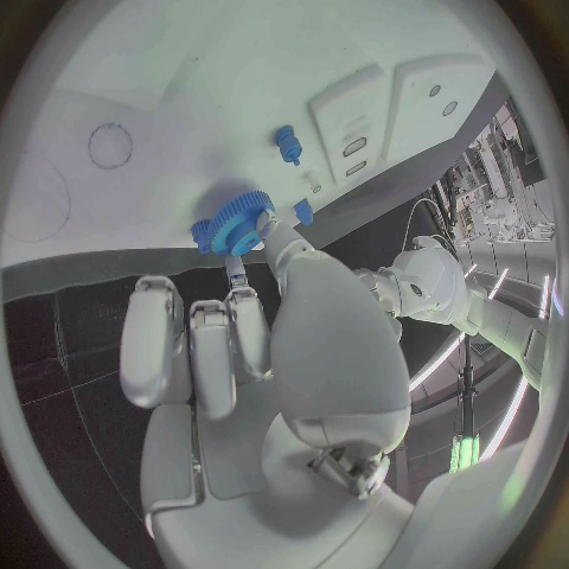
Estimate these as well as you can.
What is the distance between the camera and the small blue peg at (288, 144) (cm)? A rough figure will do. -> 9 cm
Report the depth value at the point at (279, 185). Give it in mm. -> 145 mm
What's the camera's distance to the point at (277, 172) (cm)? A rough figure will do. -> 13 cm
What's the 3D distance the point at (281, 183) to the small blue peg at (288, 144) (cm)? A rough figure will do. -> 6 cm
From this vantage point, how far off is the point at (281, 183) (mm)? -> 144 mm
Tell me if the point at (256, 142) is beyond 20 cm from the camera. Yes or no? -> no
